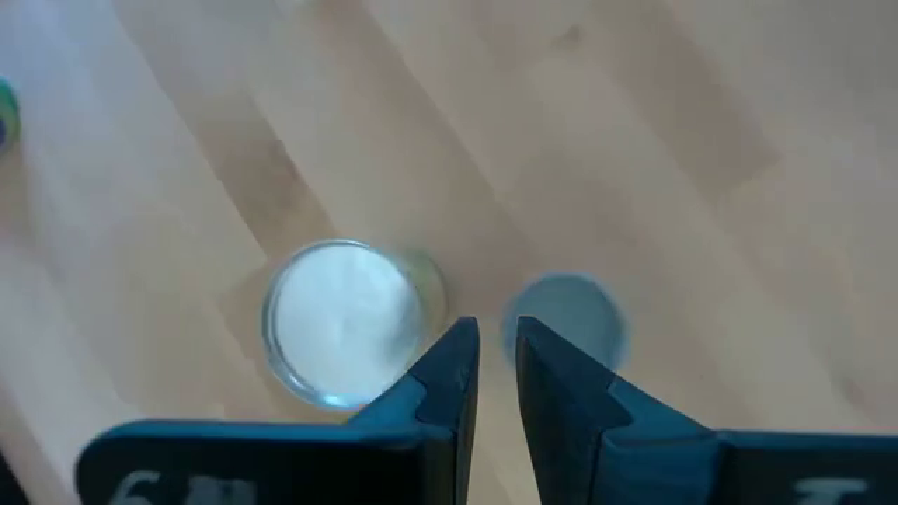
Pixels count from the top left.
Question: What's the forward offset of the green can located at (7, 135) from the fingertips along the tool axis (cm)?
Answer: 22.5 centimetres

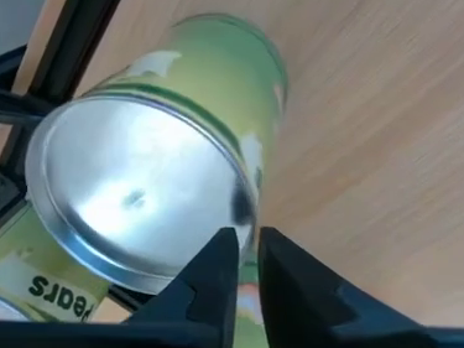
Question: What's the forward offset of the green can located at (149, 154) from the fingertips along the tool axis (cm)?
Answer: 1.1 centimetres

